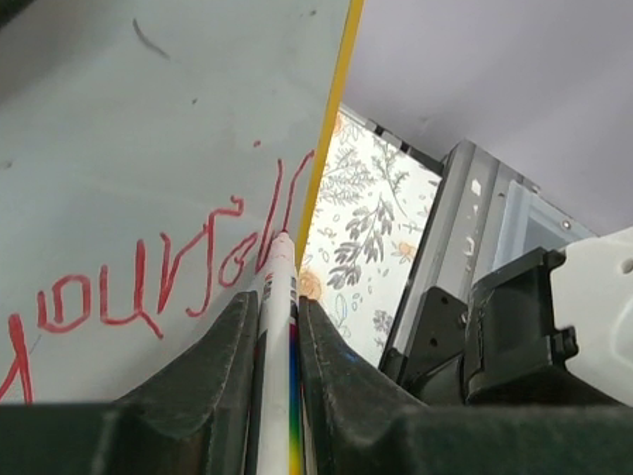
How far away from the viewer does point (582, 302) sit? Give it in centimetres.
Seen from the camera, point (582, 302) lies at a depth of 24.2 cm.

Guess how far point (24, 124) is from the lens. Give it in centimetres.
Point (24, 124) is at a depth of 9.8 cm.

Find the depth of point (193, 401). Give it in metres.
Point (193, 401) appears at a camera distance of 0.078 m.

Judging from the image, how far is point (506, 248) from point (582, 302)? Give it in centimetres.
Straight-line distance, point (506, 248) to point (582, 302): 27.1 cm.

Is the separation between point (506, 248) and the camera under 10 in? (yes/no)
no

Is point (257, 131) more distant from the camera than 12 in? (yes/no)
no

